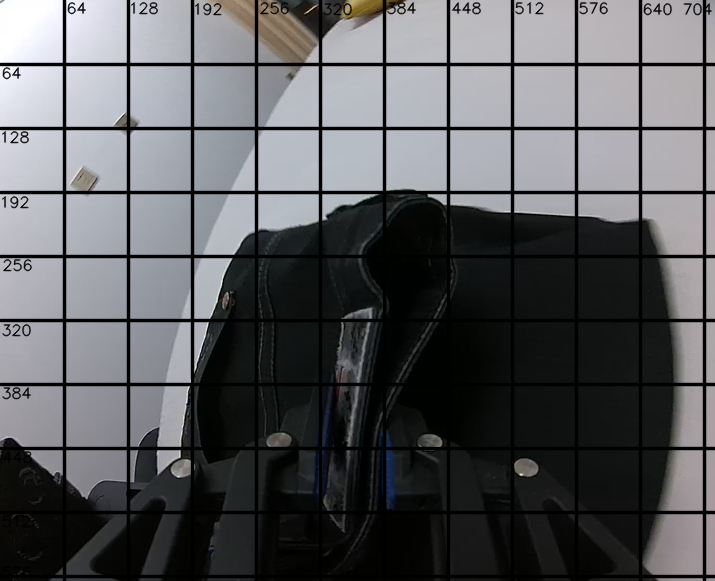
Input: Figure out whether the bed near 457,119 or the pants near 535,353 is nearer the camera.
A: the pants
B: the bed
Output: A: the pants
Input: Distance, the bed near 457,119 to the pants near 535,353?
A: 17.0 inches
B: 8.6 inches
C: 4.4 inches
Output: B: 8.6 inches
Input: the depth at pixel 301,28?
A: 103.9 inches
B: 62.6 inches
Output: B: 62.6 inches
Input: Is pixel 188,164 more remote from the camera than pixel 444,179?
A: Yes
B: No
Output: A: Yes
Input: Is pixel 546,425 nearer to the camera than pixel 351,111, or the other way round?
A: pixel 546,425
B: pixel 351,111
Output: A: pixel 546,425
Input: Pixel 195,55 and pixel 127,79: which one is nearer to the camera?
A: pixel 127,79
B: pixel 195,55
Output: A: pixel 127,79
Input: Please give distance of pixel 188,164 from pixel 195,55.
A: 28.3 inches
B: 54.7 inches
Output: A: 28.3 inches
